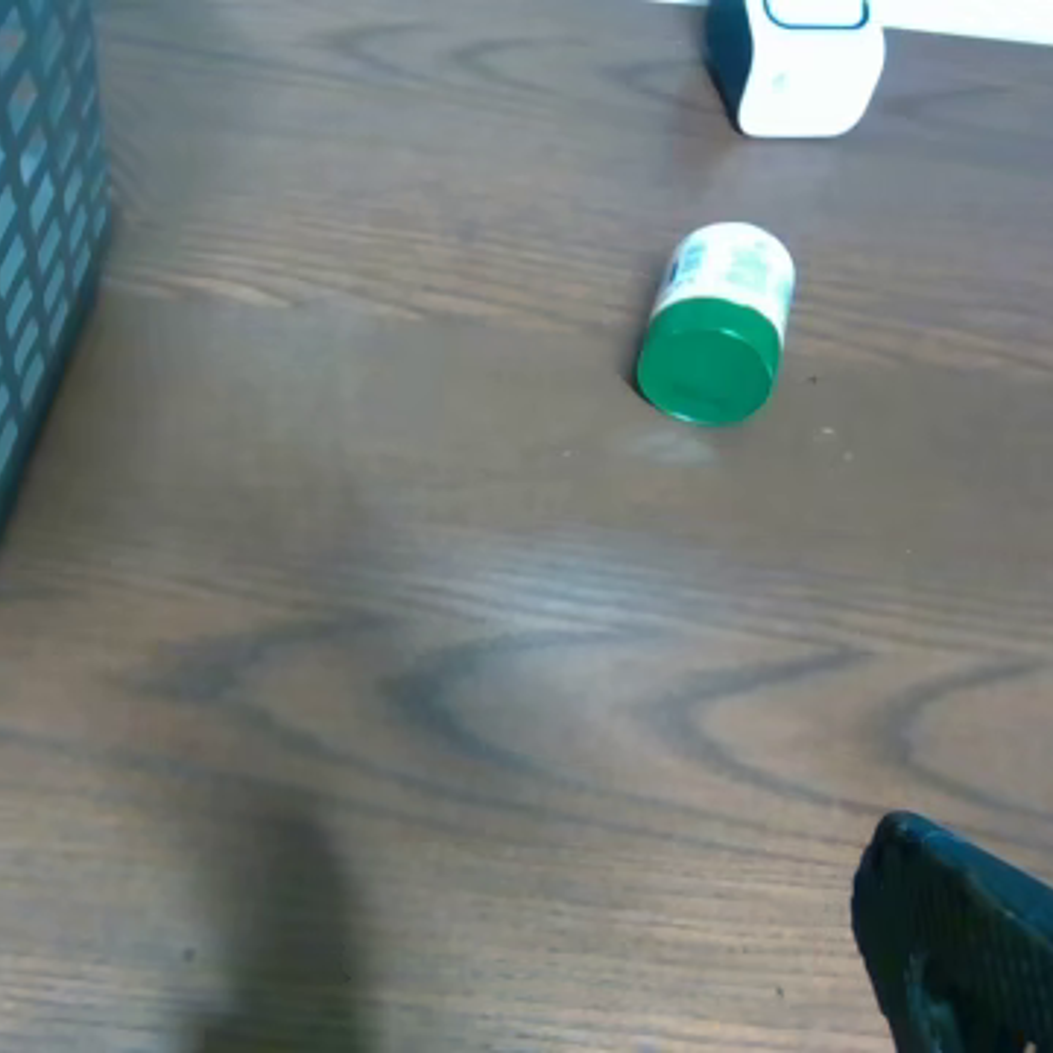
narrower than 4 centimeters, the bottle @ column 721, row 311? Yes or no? no
